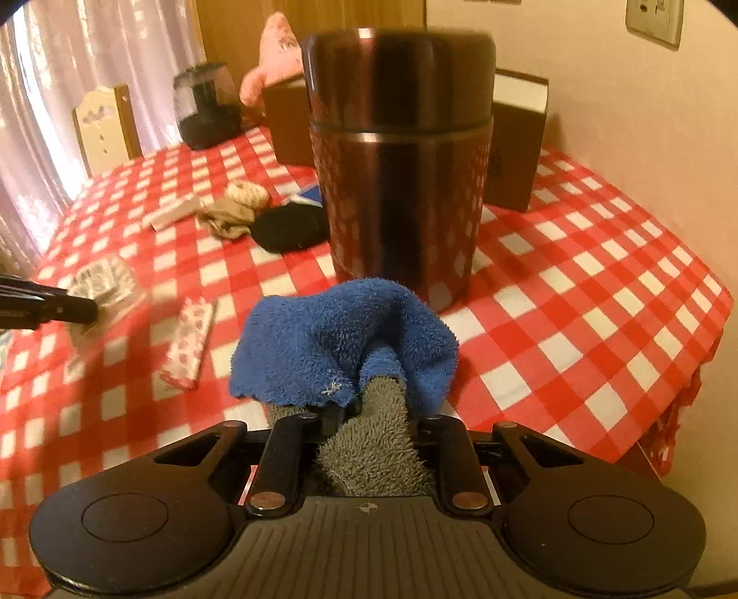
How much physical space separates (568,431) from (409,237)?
158 millimetres

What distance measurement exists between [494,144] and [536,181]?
0.422ft

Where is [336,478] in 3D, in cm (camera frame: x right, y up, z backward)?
(-0.8, -4.2, -8.3)

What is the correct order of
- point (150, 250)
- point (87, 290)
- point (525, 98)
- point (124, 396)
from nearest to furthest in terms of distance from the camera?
point (87, 290)
point (124, 396)
point (150, 250)
point (525, 98)

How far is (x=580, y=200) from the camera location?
35.5 centimetres

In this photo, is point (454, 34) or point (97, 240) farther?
point (97, 240)

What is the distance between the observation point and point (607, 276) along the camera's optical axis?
269 millimetres

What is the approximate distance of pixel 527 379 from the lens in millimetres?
212

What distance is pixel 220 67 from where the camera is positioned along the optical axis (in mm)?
443

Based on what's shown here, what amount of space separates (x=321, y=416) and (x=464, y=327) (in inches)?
6.75

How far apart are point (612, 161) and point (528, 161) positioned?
0.23 metres

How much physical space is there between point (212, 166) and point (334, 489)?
54.5 centimetres

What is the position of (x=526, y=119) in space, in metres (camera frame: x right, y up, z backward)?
(0.147, 0.185, -0.257)

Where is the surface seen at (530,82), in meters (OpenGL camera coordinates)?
(0.246, 0.358, -0.390)

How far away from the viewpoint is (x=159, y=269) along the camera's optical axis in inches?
12.46

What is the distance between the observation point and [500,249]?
0.30m

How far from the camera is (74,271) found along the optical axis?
1.089 feet

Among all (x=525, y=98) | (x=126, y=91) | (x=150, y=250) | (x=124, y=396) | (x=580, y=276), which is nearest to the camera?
(x=124, y=396)

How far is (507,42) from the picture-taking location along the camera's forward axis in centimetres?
43.4

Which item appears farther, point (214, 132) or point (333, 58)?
point (214, 132)

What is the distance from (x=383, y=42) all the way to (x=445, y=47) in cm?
2.8

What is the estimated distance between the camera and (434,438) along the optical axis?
85 mm

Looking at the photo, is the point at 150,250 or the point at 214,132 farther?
the point at 214,132
